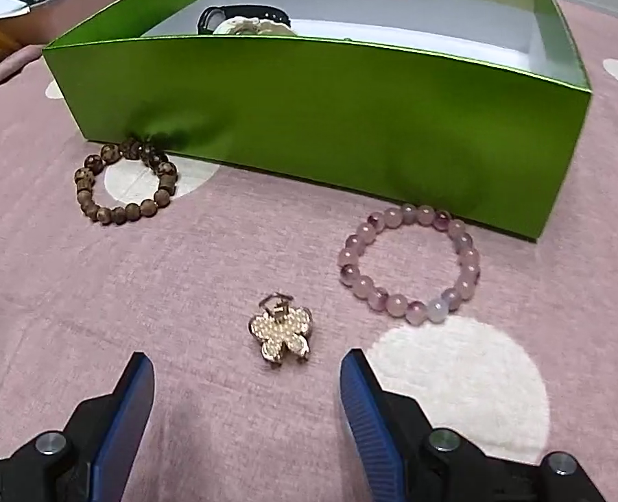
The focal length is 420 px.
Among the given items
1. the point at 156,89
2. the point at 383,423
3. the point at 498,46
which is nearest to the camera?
the point at 383,423

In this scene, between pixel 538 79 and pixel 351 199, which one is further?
pixel 351 199

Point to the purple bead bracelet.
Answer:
(412, 260)

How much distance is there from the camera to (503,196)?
158 mm

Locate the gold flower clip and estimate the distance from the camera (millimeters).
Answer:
[282,334], 138 millimeters

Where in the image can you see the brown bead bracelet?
(126,182)

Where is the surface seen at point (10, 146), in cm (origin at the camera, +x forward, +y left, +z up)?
(26.4, 23.1, 8.4)

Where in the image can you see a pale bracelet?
[253,27]

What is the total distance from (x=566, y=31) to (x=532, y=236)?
0.094m

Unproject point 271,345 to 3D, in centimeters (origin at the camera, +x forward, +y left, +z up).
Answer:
(13.7, 1.2, -3.1)

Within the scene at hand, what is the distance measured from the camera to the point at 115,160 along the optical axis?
227mm

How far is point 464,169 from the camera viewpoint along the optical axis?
0.157 meters

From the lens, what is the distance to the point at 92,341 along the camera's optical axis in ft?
0.502

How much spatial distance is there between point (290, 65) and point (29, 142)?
23.2cm

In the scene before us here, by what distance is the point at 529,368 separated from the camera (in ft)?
0.438

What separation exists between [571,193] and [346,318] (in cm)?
13.6

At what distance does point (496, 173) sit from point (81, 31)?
24.9cm

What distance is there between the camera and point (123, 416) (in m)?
0.086

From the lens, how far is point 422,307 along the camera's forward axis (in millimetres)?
149

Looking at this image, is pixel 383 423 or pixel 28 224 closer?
pixel 383 423

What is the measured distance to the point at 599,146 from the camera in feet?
0.679
